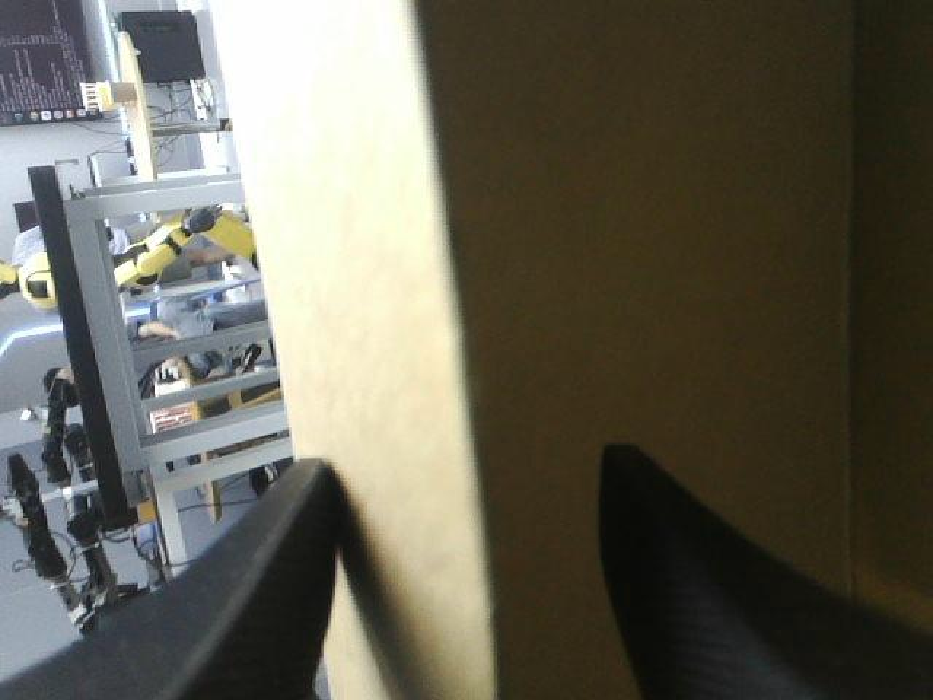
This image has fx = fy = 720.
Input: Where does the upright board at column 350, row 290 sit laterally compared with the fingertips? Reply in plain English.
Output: In the left-right direction, the upright board at column 350, row 290 is displaced from the claw by 1.8 cm left.
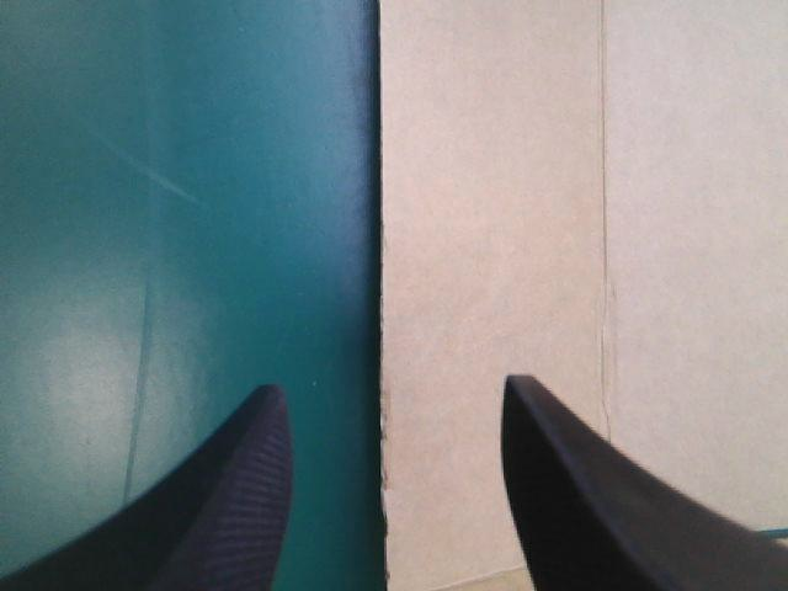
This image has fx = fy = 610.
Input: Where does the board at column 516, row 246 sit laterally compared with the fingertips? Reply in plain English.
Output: In the left-right direction, the board at column 516, row 246 is displaced from the claw by 5.3 cm right.
